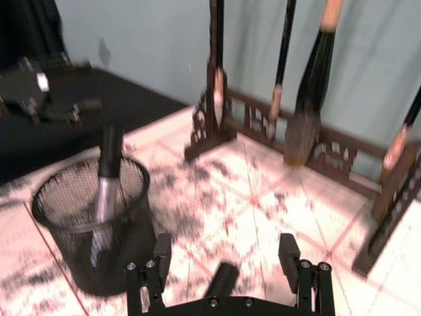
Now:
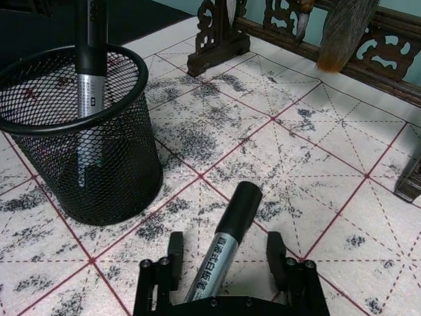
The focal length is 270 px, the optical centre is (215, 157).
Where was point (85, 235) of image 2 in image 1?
[91, 306]
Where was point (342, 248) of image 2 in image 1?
out of view
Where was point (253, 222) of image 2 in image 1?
hidden
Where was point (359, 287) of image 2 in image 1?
out of view
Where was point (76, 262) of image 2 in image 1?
out of view
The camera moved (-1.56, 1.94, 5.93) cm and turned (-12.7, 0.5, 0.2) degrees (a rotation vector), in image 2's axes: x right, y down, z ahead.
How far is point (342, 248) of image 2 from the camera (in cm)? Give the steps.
In image 1: out of view, so can't triangulate
Estimated depth ≈ 18.4 cm
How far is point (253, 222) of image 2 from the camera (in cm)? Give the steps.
In image 1: hidden, so can't triangulate
Estimated depth ≈ 19.7 cm
